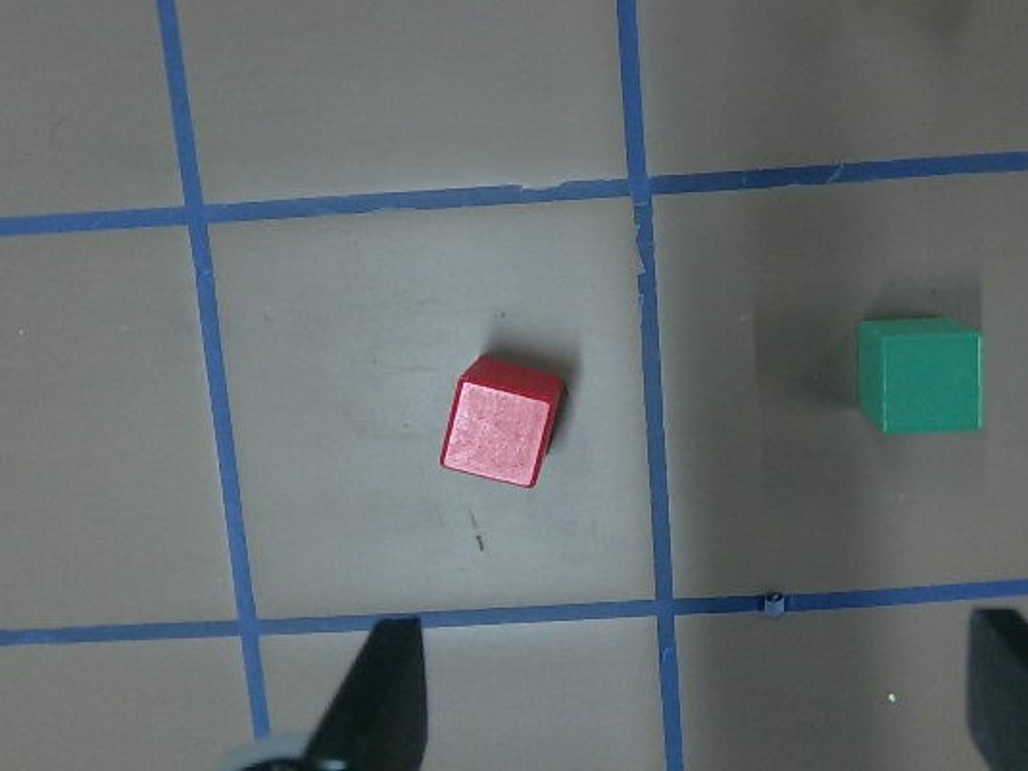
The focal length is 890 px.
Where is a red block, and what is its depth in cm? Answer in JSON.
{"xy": [506, 404], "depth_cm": 44.3}
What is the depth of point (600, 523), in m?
0.504
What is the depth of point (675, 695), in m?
0.519
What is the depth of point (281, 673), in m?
0.521
